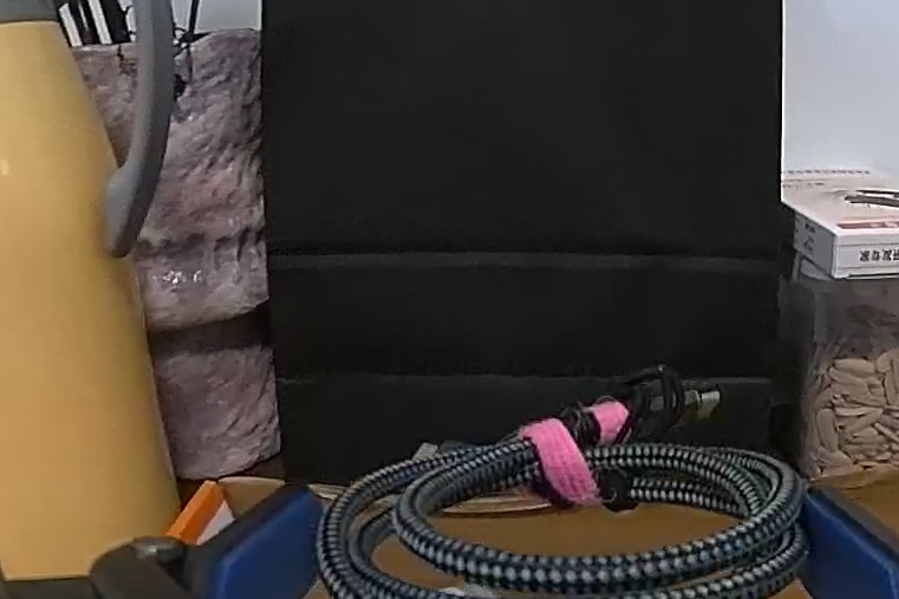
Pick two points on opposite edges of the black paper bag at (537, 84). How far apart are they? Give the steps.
True size ≈ 24.8 cm
Edge pixels: (264, 88), (780, 81)
Size in pixels = √((780 − 264)² + (88 − 81)²) = 516 px
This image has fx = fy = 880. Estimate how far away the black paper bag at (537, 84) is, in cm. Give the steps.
Distance = focal length × true size ÷ size in pixels = 880 × 24.8 ÷ 516 = 42.3 cm
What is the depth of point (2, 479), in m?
0.28
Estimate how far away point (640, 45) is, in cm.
39.7
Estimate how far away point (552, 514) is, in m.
0.32
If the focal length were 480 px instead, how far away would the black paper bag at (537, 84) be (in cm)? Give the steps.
Distance = focal length × true size ÷ size in pixels = 480 × 24.8 ÷ 516 = 23.1 cm
